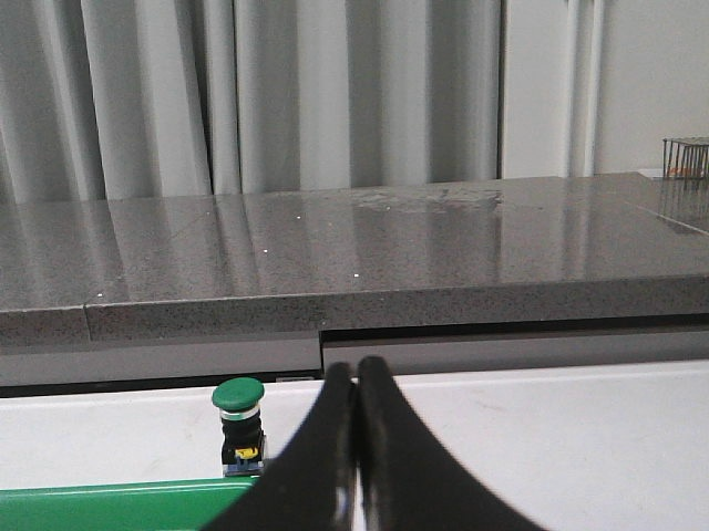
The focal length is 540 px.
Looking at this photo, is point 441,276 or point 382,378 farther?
point 441,276

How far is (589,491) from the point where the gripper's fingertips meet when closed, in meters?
0.350

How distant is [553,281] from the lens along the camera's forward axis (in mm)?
530

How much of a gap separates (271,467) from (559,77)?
1148 millimetres

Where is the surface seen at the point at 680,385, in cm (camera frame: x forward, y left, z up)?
(52.0, -31.2, -12.6)

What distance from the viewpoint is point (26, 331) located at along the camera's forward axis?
1.766 feet

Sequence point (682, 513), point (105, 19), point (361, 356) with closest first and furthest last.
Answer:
point (682, 513), point (361, 356), point (105, 19)

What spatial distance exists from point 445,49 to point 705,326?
72.0cm

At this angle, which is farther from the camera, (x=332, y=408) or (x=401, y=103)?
(x=401, y=103)

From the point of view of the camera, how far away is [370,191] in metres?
1.085

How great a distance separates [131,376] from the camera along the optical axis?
0.569 m

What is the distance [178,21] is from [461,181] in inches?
24.71

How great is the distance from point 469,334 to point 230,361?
249 millimetres

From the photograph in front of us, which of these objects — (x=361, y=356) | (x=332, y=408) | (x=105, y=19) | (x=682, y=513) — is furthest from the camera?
(x=105, y=19)

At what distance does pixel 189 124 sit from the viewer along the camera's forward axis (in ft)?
3.566

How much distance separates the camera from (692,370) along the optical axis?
545 mm

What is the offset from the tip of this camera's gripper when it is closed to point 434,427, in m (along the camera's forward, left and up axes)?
(0.359, -0.070, -0.120)

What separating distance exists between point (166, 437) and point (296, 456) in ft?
1.489

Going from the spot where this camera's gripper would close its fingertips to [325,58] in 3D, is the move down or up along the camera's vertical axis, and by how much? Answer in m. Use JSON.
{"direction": "up", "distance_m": 0.411}

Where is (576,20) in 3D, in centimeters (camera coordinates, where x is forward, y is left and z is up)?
(103.1, -42.2, 43.5)

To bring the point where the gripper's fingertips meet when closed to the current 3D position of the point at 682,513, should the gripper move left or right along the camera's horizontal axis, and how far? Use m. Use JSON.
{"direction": "right", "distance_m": 0.219}

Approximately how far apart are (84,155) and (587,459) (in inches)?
41.70

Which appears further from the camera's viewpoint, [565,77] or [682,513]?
[565,77]

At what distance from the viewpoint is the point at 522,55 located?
1067 mm

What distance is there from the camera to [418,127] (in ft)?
3.613

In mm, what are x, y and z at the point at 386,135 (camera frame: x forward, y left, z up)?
(1133, -73, 244)

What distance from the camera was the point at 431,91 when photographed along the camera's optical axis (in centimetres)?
107.6
